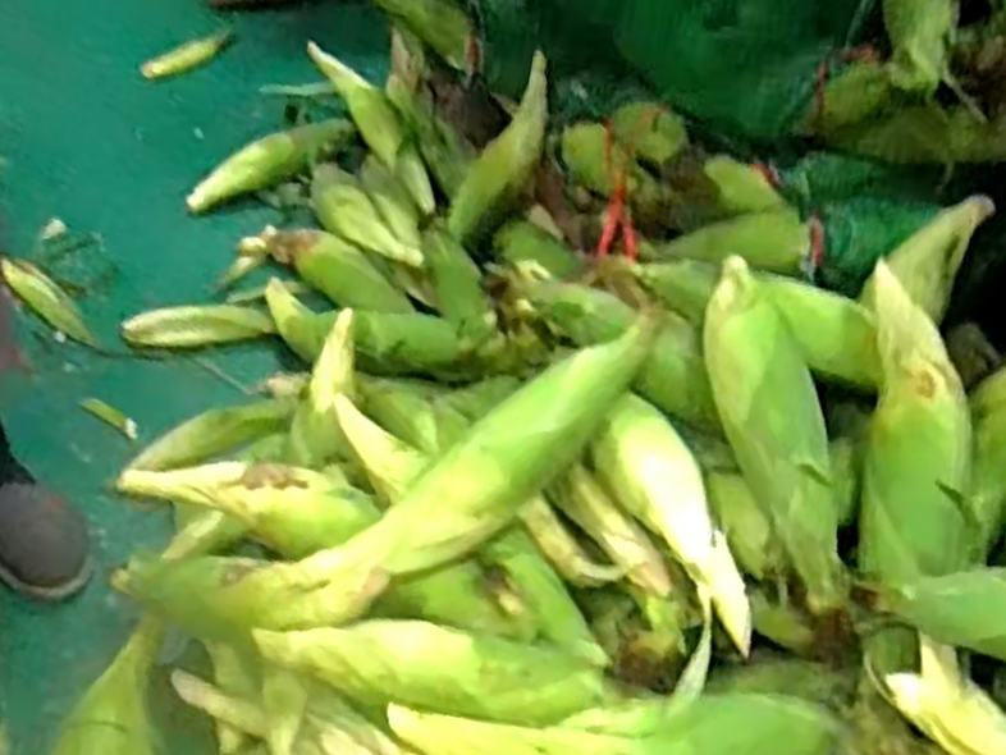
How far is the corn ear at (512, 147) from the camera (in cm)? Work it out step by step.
Opposite edges: (547, 60), (449, 231)
Actual span ≈ 26.2 cm
Span in the image = sqrt((547 - 449)^2 + (231 - 60)^2) = 197 px
Focal length ≈ 1010 px
Distance = focal length * actual span / span in the image = 1010 * 26.2 / 197 = 134.3 cm
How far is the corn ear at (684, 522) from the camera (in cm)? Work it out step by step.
Opposite edges: (607, 417), (751, 637)
Actual span ≈ 20.1 cm
Span in the image = sqrt((751 - 607)^2 + (637 - 417)^2) = 263 px
Distance = focal length * actual span / span in the image = 1010 * 20.1 / 263 = 77.2 cm
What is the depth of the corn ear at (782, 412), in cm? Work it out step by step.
Opposite edges: (723, 260), (838, 610)
Actual span ≈ 27.7 cm
Span in the image = sqrt((838 - 723)^2 + (610 - 260)^2) = 368 px
Distance = focal length * actual span / span in the image = 1010 * 27.7 / 368 = 76.0 cm
